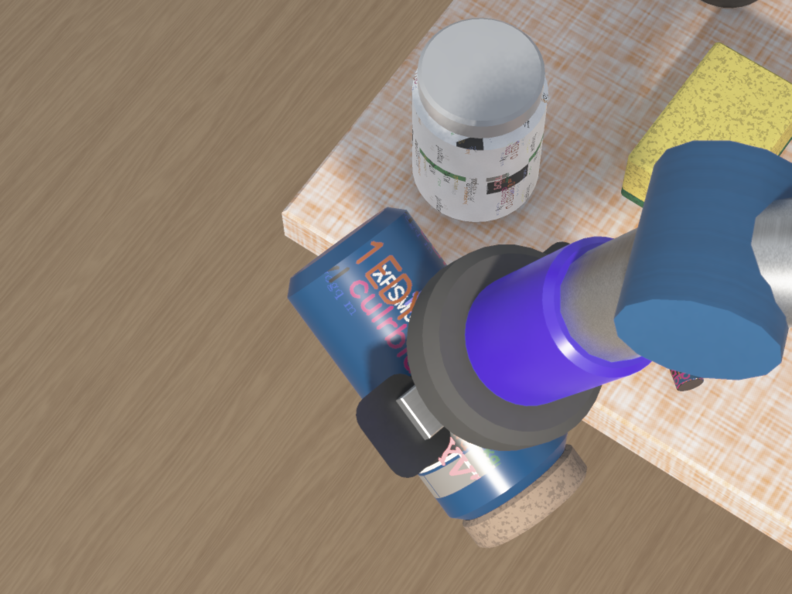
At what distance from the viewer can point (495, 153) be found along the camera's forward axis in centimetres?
89.4

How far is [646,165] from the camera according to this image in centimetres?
93.2

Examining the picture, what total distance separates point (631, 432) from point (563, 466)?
0.14m

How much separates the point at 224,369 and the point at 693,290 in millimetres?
1354

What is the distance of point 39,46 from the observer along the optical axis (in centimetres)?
206.3

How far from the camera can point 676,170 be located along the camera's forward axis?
1.951 ft

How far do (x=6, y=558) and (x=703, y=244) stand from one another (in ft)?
4.44

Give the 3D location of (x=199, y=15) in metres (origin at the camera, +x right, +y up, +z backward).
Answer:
(-0.222, 0.318, -2.078)

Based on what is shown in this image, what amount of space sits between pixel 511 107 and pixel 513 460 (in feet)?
0.62

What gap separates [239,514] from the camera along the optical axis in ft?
5.99

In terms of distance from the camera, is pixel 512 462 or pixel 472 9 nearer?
pixel 512 462

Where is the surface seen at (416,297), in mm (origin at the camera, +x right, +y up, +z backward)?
(9, 0, -771)

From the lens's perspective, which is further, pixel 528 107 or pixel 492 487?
pixel 528 107

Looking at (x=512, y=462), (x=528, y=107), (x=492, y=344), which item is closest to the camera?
(x=492, y=344)

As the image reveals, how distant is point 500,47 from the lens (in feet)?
2.92

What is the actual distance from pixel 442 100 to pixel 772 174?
31.3cm

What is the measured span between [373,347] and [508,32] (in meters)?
0.20

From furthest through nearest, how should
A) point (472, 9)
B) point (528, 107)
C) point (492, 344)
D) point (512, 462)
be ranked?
1. point (472, 9)
2. point (528, 107)
3. point (512, 462)
4. point (492, 344)

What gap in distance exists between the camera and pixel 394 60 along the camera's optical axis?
205.0 cm

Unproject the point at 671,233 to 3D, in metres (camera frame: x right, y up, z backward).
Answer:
(0.087, 0.020, -0.581)

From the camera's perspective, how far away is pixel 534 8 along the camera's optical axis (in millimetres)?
1020

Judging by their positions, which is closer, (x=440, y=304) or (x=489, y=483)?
(x=440, y=304)

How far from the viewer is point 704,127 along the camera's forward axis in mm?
941
